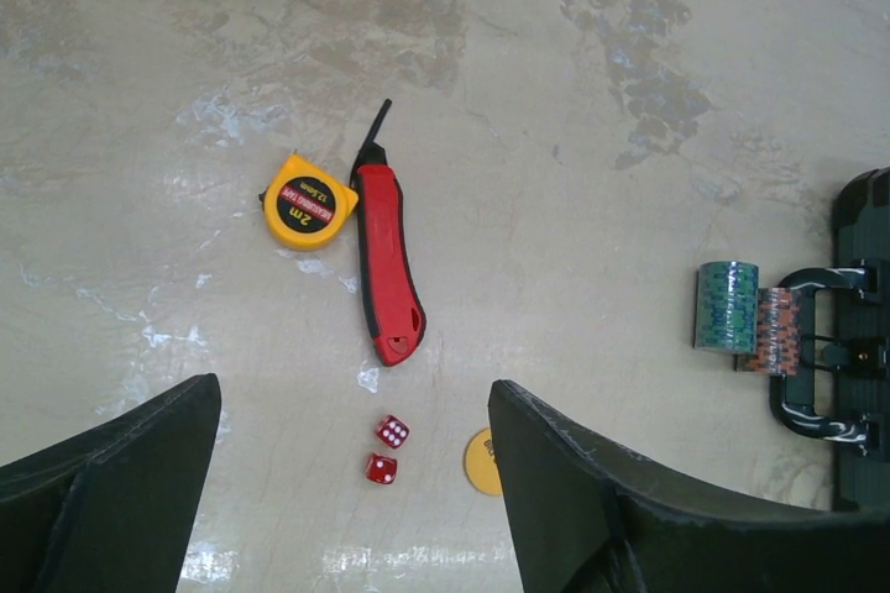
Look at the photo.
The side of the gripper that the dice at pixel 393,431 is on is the right.
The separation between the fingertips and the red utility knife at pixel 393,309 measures 22.0 cm.
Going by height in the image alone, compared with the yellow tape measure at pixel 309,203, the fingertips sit lower.
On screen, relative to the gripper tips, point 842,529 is lower.
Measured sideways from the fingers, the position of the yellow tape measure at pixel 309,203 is 4.1 cm to the left.
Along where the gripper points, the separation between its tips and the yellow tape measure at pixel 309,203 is 21.1 cm.
